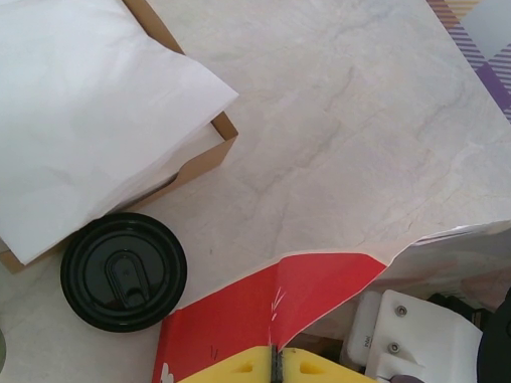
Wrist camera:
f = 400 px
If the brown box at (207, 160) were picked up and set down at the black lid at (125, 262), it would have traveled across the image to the left.
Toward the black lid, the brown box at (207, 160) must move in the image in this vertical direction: down.
